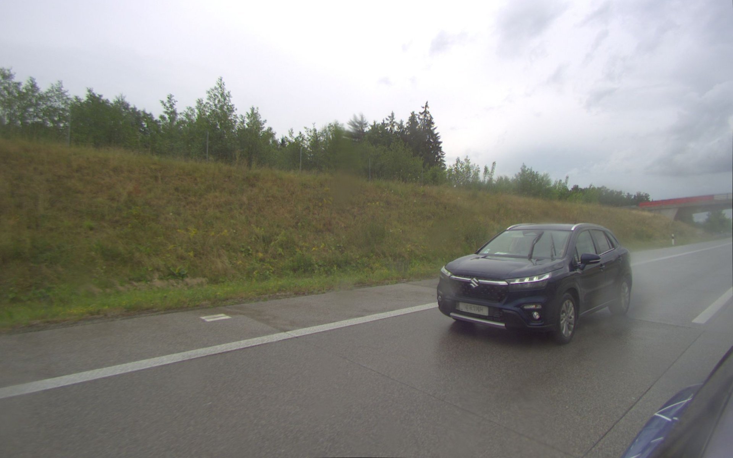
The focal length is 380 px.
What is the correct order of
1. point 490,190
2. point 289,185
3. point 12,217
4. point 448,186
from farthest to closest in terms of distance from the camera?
point 490,190 → point 448,186 → point 289,185 → point 12,217

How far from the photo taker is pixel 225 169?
16.8m

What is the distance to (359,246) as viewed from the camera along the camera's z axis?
15845 millimetres

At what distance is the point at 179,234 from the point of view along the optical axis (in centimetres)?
1189

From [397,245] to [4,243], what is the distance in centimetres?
1297

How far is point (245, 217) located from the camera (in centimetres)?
1408

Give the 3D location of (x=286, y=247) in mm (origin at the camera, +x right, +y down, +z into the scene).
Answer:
(-2735, 797, 13783)

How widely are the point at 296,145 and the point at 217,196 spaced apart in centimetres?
1107

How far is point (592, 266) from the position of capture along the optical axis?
5529 millimetres

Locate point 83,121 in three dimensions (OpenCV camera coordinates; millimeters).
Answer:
(-11904, -4248, 16184)

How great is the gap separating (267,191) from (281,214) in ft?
5.38

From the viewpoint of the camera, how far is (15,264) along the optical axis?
8.82 m

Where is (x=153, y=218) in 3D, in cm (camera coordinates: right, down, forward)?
(-670, -19, 1221)

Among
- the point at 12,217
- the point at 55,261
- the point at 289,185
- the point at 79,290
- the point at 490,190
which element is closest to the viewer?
the point at 79,290

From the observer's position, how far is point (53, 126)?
15542mm

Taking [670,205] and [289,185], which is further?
[670,205]

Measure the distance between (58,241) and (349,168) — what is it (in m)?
16.8

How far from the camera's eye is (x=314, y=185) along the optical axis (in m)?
19.2

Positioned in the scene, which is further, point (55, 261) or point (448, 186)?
point (448, 186)

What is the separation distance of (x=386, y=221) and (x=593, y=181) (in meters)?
48.5

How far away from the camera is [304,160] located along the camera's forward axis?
24003 millimetres

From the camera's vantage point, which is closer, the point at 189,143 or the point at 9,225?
the point at 9,225

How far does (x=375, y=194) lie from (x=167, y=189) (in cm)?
1088
